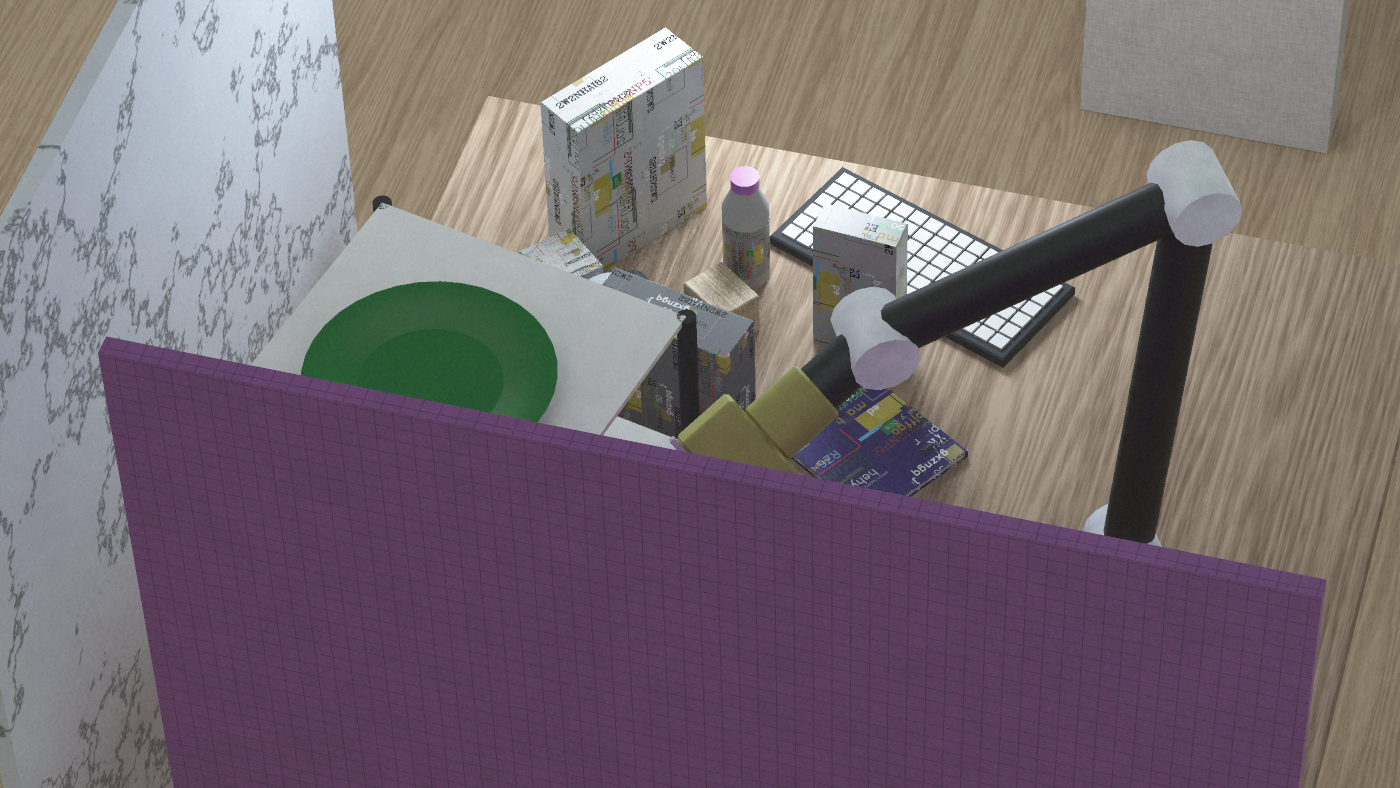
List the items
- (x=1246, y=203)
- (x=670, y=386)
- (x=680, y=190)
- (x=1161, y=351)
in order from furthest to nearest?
(x=1246, y=203) > (x=680, y=190) > (x=670, y=386) > (x=1161, y=351)

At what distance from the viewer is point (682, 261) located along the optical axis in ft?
15.751

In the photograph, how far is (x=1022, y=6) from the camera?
20.395 ft

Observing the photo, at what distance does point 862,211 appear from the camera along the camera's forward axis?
15.823 feet

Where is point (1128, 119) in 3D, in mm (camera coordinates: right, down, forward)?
(570, -365, 6063)

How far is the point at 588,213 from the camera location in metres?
4.715

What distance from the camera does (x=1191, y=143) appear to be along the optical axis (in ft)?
13.265

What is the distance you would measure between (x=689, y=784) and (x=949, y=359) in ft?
2.388

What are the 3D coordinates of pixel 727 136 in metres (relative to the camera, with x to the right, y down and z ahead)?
(0.037, -0.342, 6.058)

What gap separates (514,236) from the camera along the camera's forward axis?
4831mm

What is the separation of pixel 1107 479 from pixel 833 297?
13.28 inches

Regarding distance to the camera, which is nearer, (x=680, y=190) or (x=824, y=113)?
(x=680, y=190)

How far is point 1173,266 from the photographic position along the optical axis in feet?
13.387

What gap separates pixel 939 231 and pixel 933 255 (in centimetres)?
3.9

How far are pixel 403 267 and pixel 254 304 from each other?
62.9 cm

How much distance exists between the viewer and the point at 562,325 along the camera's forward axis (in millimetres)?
4240

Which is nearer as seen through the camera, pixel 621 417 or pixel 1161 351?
pixel 1161 351
